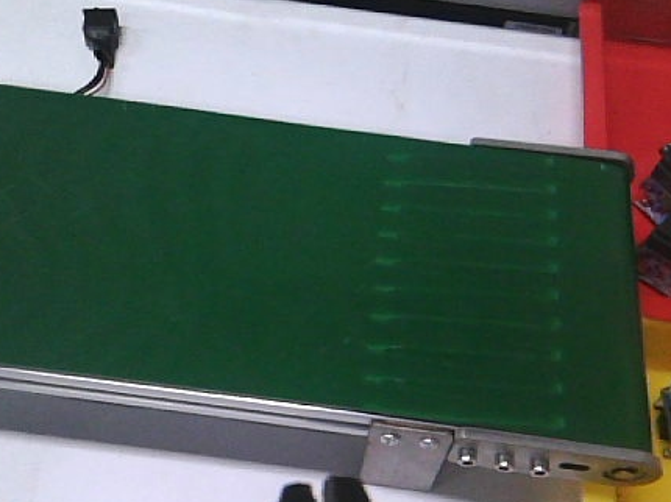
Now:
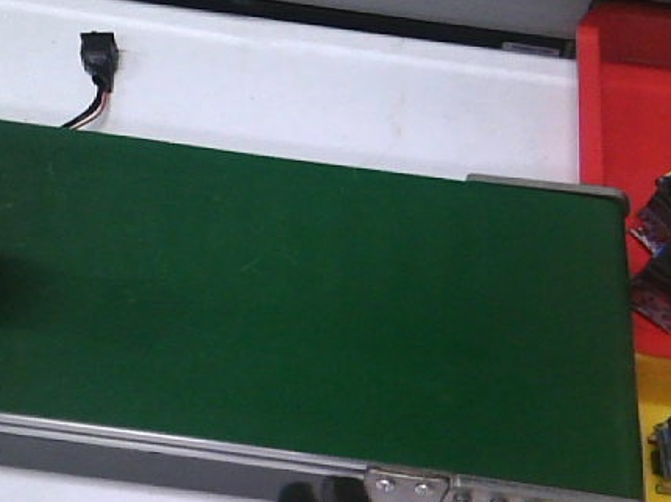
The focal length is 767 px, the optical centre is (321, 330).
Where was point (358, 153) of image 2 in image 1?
[360, 127]
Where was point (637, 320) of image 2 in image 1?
[643, 288]
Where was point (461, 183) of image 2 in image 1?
[464, 146]
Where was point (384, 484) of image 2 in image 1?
[388, 438]
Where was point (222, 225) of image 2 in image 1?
[224, 185]
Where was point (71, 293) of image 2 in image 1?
[72, 250]
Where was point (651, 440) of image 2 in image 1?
[657, 406]
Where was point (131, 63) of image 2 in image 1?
[133, 39]
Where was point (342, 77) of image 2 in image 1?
[344, 53]
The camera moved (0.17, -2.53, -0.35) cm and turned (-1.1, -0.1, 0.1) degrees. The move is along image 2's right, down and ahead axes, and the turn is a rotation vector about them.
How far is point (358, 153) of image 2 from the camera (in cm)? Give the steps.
Match in image 1: (360, 127)
Lens distortion: small
Without the rotation = (360, 127) rotated by (1.1, 0.1, -0.1) degrees = (361, 111)
Shift in y = 111 - 153 = -42 px
Pixels from centre = 111 - 330 = -219 px
Depth = (focal length * move down - pixels from centre * move ahead) / shift = (767 * (-2.53) - (-219) * (-0.35)) / (-42) = (-1940.51 - 76.65) / (-42) = -2017.16 / (-42) = 48.0 cm
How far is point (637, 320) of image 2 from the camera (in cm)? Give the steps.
Match in image 1: (643, 288)
Lens distortion: small
Without the rotation = (643, 288) rotated by (1.1, 0.1, -0.1) degrees = (645, 273)
Shift in y = 273 - 320 = -47 px
Pixels from centre = 273 - 330 = -57 px
Depth = (focal length * move down - pixels from centre * move ahead) / shift = (767 * (-2.53) - (-57) * (-0.35)) / (-47) = (-1940.51 - 19.95) / (-47) = -1960.46 / (-47) = 41.7 cm
